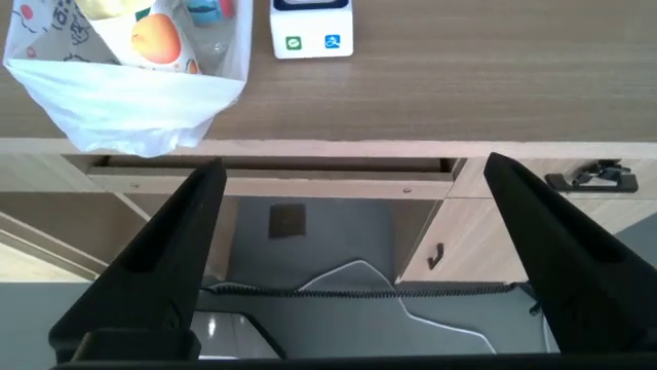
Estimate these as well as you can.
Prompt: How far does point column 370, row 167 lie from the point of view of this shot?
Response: approximately 45.6 cm

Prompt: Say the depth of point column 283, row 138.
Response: approximately 36.0 cm

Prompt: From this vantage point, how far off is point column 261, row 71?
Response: approximately 41.2 cm

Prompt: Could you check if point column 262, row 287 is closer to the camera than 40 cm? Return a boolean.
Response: false

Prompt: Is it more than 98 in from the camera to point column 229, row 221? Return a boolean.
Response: false

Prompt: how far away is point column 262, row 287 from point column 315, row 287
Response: approximately 15.7 cm

